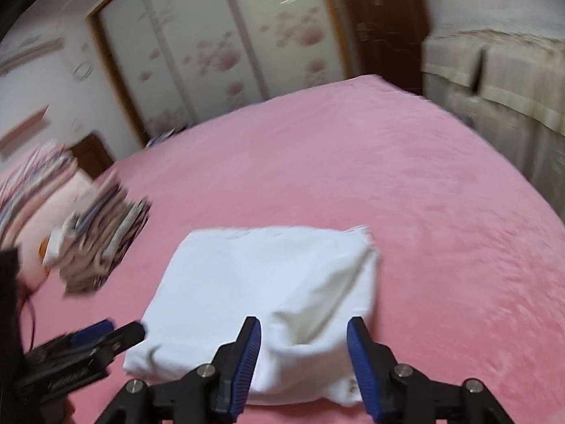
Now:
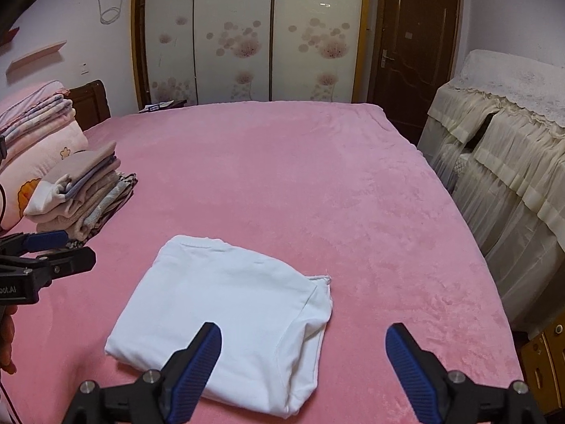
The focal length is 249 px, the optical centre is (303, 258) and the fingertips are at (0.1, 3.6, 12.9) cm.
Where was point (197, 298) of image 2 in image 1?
[224, 290]
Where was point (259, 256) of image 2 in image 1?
[288, 231]
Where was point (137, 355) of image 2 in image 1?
[159, 364]
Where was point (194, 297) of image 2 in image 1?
[221, 290]
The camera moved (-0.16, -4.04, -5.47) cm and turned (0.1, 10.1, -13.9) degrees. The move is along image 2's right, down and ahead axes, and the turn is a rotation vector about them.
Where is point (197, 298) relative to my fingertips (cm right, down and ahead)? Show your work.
Match in image 1: (224, 290)
Lens distortion: too large to triangulate
Depth ≈ 30.1 cm
Right of the camera ≈ -13.8 cm
Down from the camera ≈ 5.2 cm
From the fingertips = (right, down, depth) − fingertips = (-13.8, 5.2, 30.1) − (0.1, 3.6, 12.9) = (-13.9, 1.6, 17.2) cm
Between the fingers? no
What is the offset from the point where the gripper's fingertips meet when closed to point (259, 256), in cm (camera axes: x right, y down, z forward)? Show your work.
Match in image 1: (288, 231)
Lens distortion: small
Without the rotation = (288, 231) rotated by (-0.1, -10.1, 13.9) degrees = (251, 223)
Shift in y = 223 − 256 = -33 px
Pixels from centre = 223 − 258 = -35 px
Depth = (focal length × move down − pixels from centre × move ahead) / shift = (249 × (-4.04) − (-35) × (-5.47)) / (-33) = (-1005.96 − 191.45) / (-33) = -1197.41 / (-33) = 36.3 cm
Right of the camera = (x − centre x) × depth / focal length = (259 − 303) × 36.3 / 249 = -6.4 cm
Down from the camera = (y − centre y) × depth / focal length = (256 − 258) × 36.3 / 249 = -0.3 cm
From the fingertips = (right, down, depth) − fingertips = (-6.4, -0.3, 36.3) − (0.1, 3.6, 12.9) = (-6.5, -3.9, 23.4) cm
Between the fingers? no
